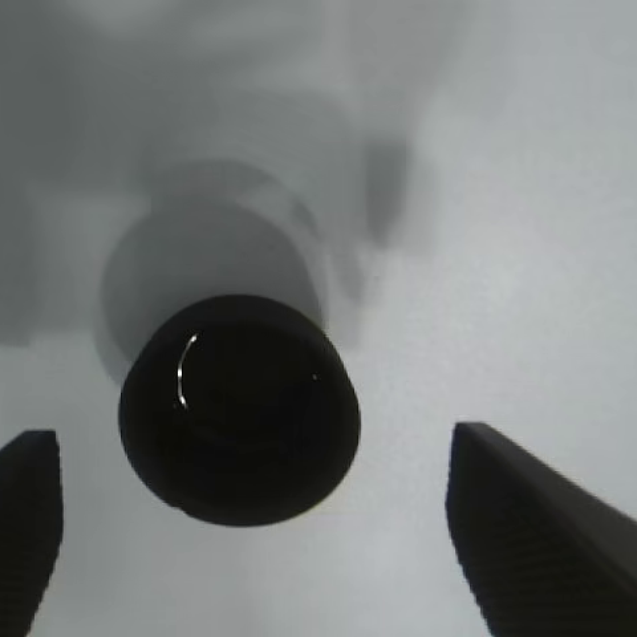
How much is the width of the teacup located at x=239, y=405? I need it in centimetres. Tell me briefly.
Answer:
Approximately 5.6 cm.
